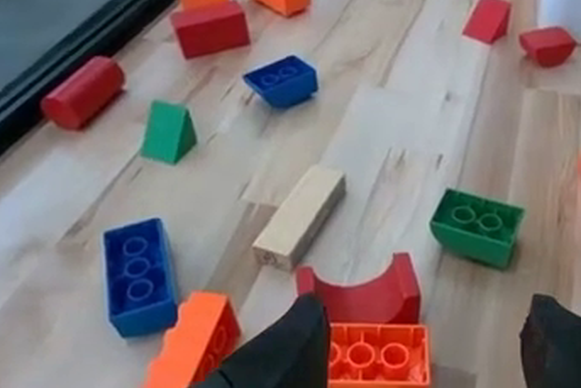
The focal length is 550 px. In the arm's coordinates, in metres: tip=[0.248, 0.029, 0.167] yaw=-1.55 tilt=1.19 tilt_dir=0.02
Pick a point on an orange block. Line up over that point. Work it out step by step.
Orange block: at (376, 360)
Going straight down, the gripper lands: below the image
Gap right in the image ≈ -0.009 m
Gap up in the image ≈ 0.086 m
Image right, in the arm's axes = (cos(yaw), sin(yaw)) = (cos(-1.55), sin(-1.55)) = (0.021, -1.000)
Image up, in the arm's axes = (-sin(yaw), cos(yaw)) = (1.000, 0.021)
Move = gap right · image right + gap up · image up = -0.009 · (0.021, -1.000) + 0.086 · (1.000, 0.021) = (0.086, 0.011) m
New position = tip + move = (0.248, 0.029) + (0.086, 0.011) = (0.334, 0.040) m
Length of the move = √(0.086² + 0.011²) = 0.087 m
Lined up already (within 0.02 m)? 0.087 ≥ 0.02, so no
